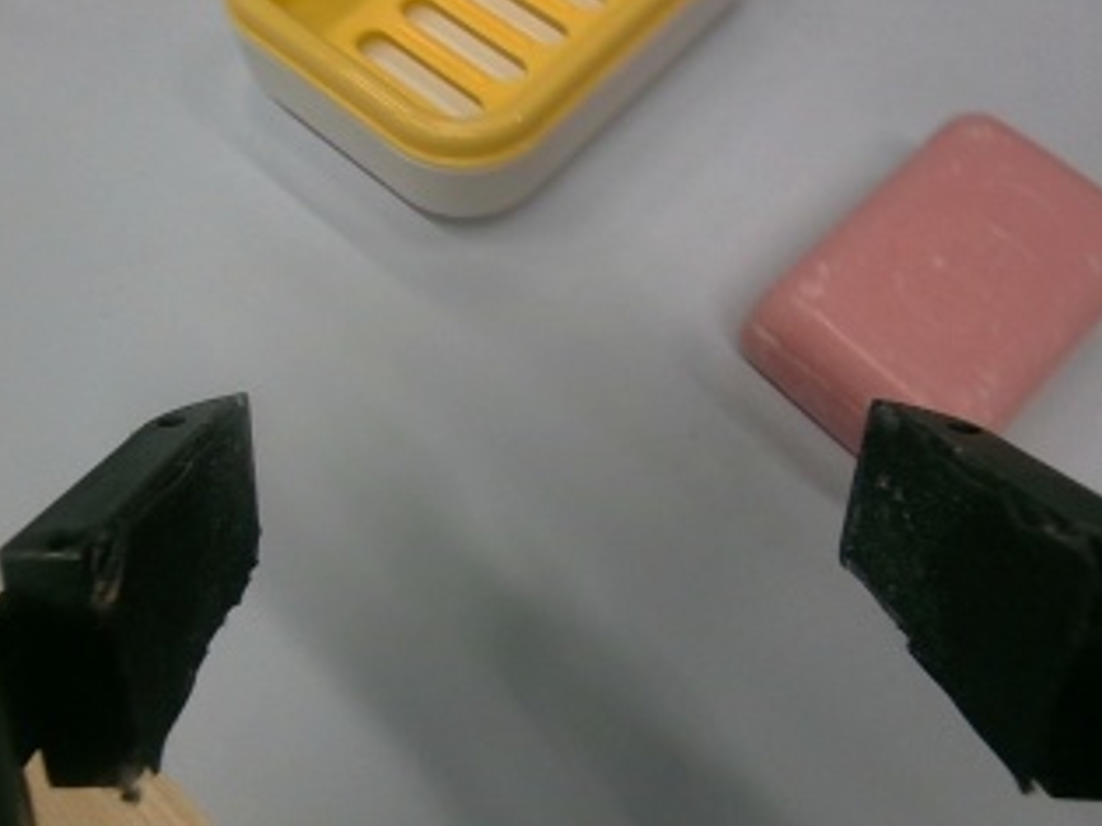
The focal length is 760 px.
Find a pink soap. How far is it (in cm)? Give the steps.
Location: (946, 295)
Edge pixels: (827, 426), (1062, 162)
Apparent size = sqrt((1062 - 827)^2 + (426 - 162)^2) = 353 px
Real size: about 7.7 cm
Distance = focal length * real size / apparent size = 760 * 7.7 / 353 = 16.6 cm
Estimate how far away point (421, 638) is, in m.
0.161
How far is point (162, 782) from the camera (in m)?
0.152
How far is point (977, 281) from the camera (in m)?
0.155
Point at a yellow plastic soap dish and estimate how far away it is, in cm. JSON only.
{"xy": [456, 82], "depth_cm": 20.0}
